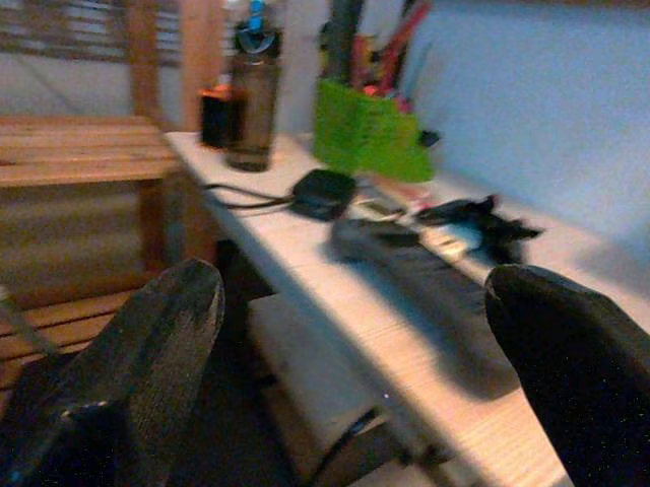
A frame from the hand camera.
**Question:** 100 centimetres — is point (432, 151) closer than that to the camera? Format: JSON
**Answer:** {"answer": true}

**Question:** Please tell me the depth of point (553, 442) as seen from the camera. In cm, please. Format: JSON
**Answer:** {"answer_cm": 7.9}

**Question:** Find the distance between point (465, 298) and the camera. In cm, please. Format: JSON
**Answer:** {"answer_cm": 29.1}

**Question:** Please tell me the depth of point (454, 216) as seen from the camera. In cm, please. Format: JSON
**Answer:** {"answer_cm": 42.6}

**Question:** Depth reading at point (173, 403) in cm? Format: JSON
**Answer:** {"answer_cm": 7.1}

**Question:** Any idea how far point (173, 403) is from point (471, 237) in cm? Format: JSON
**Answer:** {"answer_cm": 38.7}

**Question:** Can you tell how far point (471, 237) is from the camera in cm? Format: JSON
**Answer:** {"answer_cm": 41.4}

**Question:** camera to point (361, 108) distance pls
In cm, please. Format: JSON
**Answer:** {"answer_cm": 50.6}

